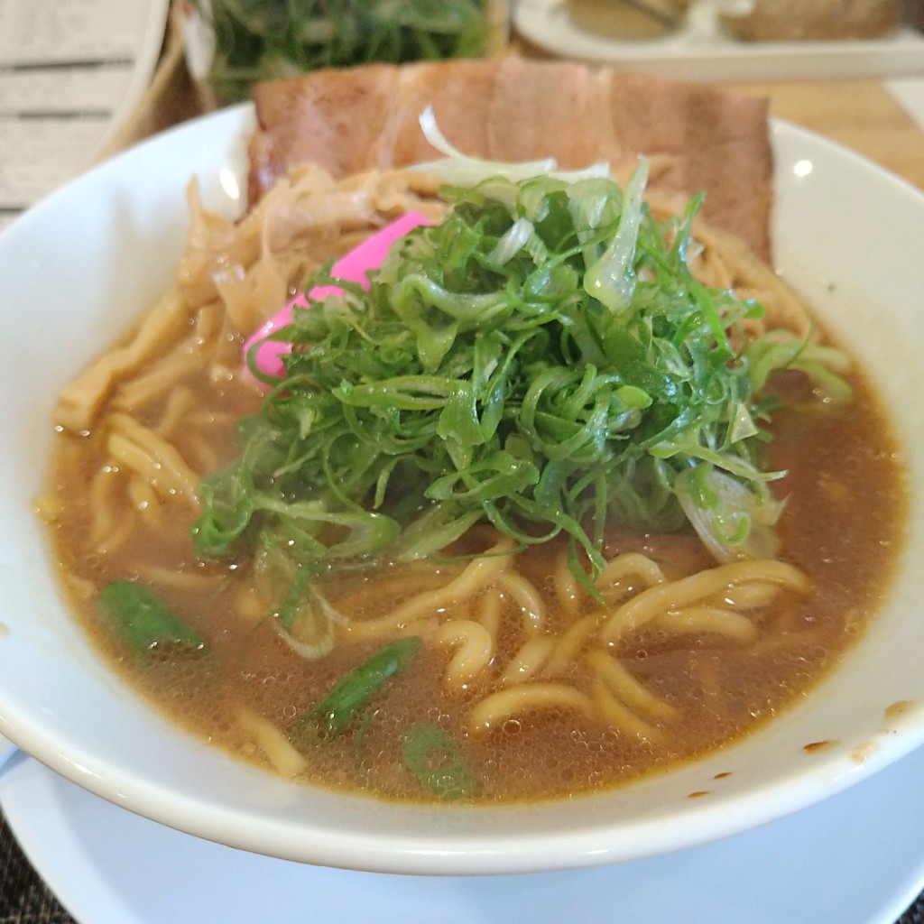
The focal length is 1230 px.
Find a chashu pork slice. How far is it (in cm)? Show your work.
Location: (526, 125)
Edges: (256, 104), (770, 148)
Apparent size = sqrt((770 - 256)^2 + (148 - 104)^2) = 516 px
Physical size: about 12.8 cm
Depth = focal length * physical size / apparent size = 1230 * 12.8 / 516 = 30.5 cm
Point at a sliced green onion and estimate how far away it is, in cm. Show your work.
Location: (362, 684)
Edges: (295, 725), (418, 637)
Apparent size = sqrt((418 - 295)^2 + (725 - 637)^2) = 151 px
Physical size: about 2.5 cm
Depth = focal length * physical size / apparent size = 1230 * 2.5 / 151 = 20.4 cm
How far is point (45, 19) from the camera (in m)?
0.38
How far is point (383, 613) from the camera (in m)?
0.22
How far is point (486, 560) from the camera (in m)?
0.22
